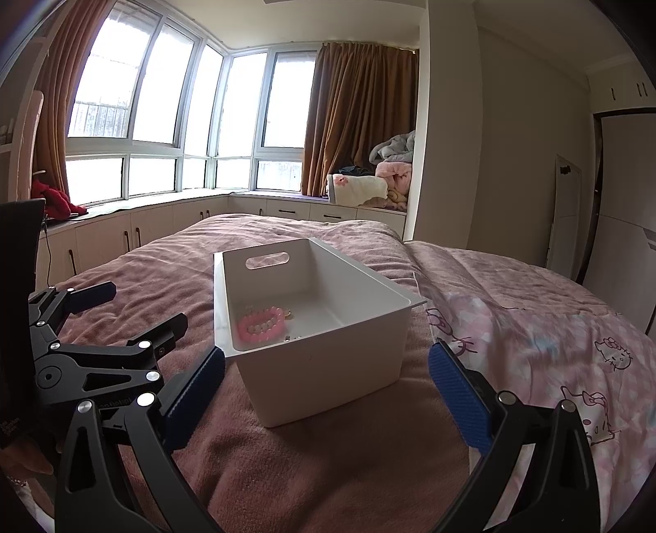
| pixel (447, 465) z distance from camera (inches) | 5.8 |
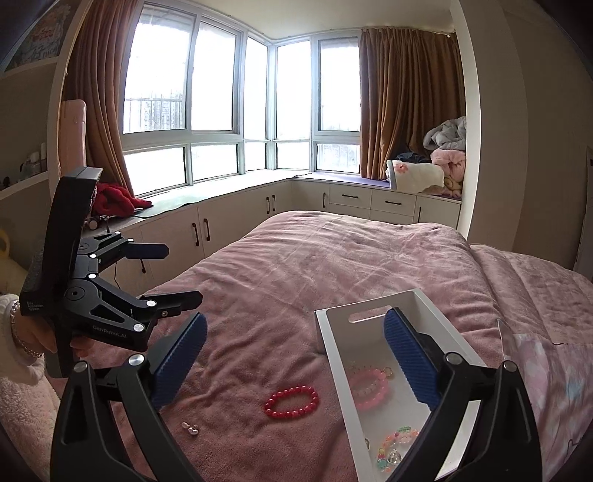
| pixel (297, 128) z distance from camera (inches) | 94.3 |
